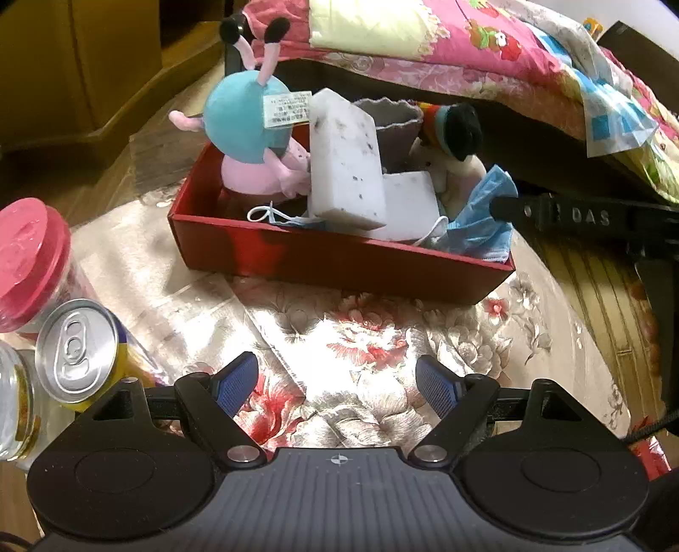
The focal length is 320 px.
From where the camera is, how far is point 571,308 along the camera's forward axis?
333 millimetres

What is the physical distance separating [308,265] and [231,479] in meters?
0.21

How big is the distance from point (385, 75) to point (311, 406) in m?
0.48

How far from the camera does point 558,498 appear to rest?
0.126 feet

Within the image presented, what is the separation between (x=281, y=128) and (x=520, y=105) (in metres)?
0.51

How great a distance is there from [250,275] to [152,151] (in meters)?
0.25

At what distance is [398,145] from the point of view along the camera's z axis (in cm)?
26.2

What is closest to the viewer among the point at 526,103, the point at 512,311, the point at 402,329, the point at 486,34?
the point at 402,329

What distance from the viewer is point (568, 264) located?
776 millimetres

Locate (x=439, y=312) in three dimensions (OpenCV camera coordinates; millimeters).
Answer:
(96, 24, 291)

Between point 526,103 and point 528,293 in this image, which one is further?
point 526,103

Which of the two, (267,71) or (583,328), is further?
(583,328)

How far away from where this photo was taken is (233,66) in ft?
1.29

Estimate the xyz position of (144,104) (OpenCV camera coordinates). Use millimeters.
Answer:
(-548, -516, 663)

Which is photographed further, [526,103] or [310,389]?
[526,103]

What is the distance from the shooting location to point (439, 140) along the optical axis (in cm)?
24.5

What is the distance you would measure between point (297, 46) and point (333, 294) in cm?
39.2

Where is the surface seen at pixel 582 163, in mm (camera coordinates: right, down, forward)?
(571, -289, 536)

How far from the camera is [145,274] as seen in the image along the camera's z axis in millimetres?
249

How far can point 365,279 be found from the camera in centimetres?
26.6

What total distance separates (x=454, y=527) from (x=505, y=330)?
300 mm

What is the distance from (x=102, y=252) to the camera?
246 mm

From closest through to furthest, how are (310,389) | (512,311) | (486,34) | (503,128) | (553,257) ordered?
(310,389) < (512,311) < (486,34) < (503,128) < (553,257)
